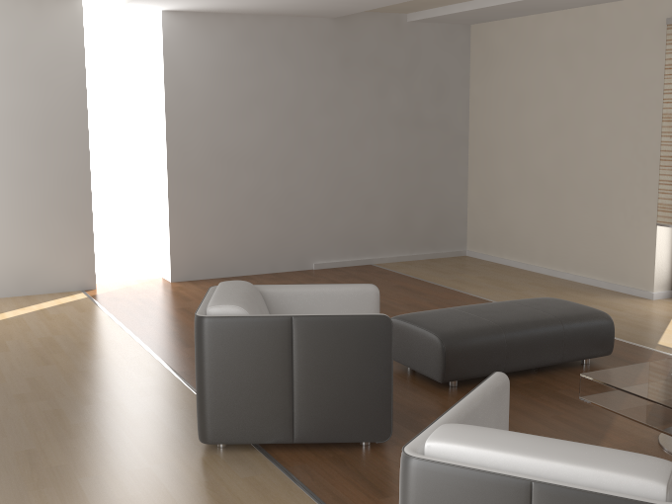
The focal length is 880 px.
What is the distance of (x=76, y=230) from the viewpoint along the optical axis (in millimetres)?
7847

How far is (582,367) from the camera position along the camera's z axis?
5474 millimetres

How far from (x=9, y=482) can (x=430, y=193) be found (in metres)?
6.44

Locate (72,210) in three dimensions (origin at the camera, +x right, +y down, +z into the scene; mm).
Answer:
(-2355, -375, 7808)

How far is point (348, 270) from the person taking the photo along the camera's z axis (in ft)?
29.3

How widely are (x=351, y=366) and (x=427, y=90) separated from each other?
5.81 metres

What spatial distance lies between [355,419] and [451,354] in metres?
1.05

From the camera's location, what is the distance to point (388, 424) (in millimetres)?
4083

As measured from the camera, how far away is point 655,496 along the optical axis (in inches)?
82.7

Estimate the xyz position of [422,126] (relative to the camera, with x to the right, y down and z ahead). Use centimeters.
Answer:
(92, -133, 934)

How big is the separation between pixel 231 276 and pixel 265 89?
185 cm

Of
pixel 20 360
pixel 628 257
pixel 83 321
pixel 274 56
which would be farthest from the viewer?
pixel 274 56

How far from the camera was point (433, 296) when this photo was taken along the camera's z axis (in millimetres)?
7592

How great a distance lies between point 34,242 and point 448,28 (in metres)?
4.77

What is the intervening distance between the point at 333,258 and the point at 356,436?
505 cm

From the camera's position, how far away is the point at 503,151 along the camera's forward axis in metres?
9.11

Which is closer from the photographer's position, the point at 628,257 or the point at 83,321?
the point at 83,321

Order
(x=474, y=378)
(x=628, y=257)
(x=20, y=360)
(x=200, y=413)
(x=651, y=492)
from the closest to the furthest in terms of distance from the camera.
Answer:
(x=651, y=492)
(x=200, y=413)
(x=474, y=378)
(x=20, y=360)
(x=628, y=257)

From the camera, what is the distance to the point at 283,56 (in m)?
8.52

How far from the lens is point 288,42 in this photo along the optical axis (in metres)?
8.52

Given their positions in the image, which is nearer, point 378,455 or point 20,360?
point 378,455

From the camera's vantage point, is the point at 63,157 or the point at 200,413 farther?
the point at 63,157

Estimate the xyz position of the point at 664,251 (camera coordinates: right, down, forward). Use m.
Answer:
(2.77, 0.00, 7.43)
